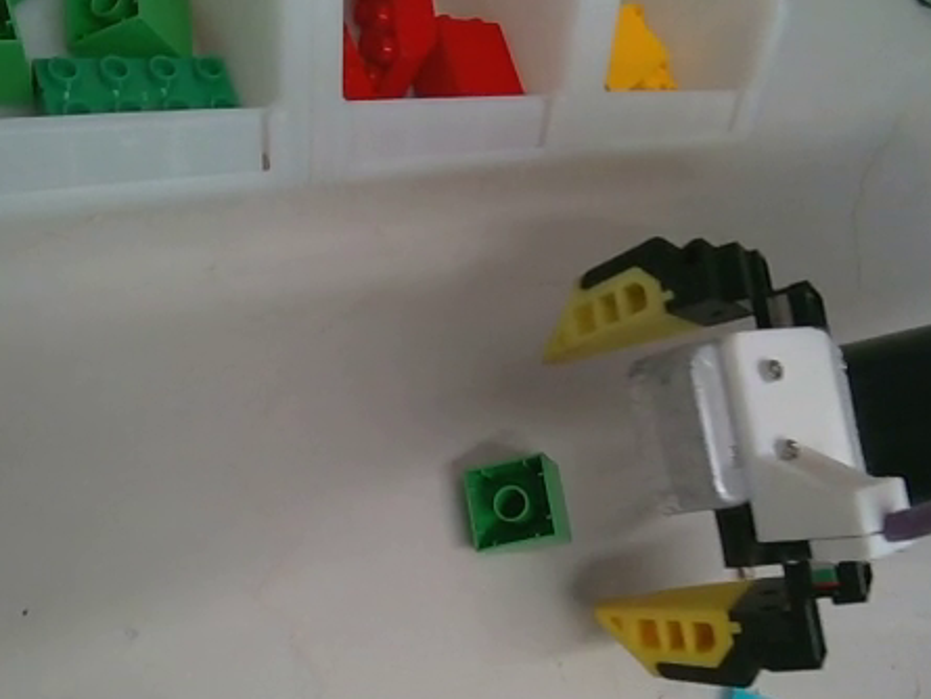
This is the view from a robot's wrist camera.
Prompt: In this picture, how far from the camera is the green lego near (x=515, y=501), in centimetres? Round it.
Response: 31 centimetres

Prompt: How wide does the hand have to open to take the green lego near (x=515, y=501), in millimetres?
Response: 36 millimetres

